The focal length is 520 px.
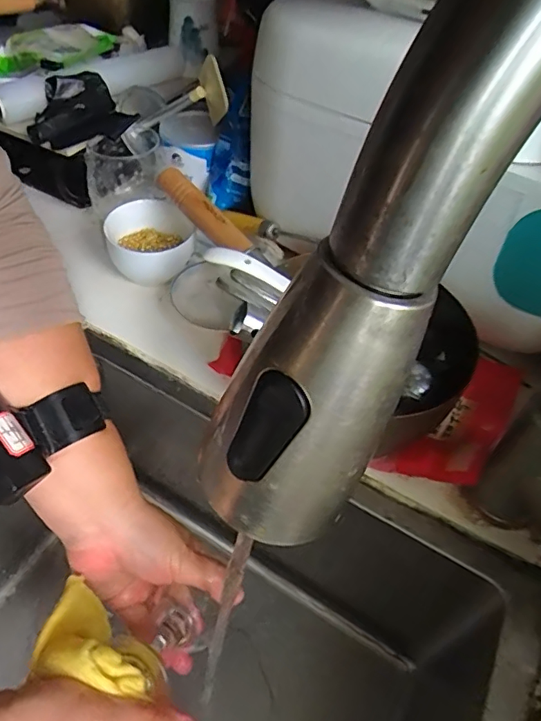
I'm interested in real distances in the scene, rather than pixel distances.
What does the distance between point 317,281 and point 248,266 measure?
0.312 metres

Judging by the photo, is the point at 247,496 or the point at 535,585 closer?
the point at 247,496

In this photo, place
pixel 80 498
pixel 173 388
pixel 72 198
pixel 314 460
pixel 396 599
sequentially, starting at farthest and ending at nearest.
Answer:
pixel 72 198
pixel 396 599
pixel 173 388
pixel 80 498
pixel 314 460

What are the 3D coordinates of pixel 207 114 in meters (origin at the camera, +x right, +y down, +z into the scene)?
(-0.075, -0.293, 0.596)

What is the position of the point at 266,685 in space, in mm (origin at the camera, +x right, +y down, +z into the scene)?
(-5, 310, 516)

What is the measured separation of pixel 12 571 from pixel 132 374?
258 mm

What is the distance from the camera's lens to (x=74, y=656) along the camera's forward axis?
0.291 m

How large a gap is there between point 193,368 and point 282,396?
348 millimetres

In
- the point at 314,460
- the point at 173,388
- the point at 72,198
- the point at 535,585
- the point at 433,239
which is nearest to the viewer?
the point at 433,239

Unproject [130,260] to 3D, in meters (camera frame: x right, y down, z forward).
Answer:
(-0.140, -0.101, 0.504)

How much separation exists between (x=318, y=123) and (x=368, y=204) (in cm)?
37.3

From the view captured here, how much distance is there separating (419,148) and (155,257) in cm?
42.5

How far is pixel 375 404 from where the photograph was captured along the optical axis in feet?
0.431

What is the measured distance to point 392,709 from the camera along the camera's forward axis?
50.7 cm

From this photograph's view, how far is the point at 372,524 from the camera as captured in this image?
17.73 inches

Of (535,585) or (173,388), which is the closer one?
(535,585)

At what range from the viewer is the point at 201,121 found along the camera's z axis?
23.67 inches

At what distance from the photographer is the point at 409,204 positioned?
3.91 inches

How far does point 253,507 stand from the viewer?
15.7cm

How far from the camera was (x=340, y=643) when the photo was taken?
53.8 centimetres

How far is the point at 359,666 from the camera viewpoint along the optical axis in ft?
1.733

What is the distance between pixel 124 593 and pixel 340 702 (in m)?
0.263
